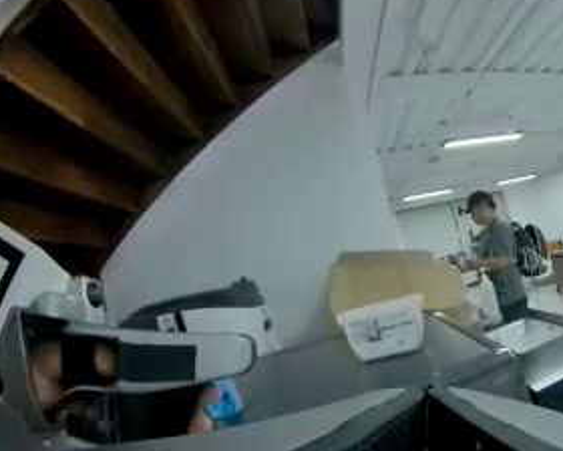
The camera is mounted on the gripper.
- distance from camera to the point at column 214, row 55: 4.9 ft.
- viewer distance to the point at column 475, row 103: 9.5 ft.
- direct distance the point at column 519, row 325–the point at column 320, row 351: 3.7 ft.
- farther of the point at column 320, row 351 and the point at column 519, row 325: The point at column 519, row 325.
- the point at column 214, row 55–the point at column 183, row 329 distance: 4.1 ft.
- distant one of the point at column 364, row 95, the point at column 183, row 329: The point at column 364, row 95.
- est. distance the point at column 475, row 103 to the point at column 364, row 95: 5.4 ft.
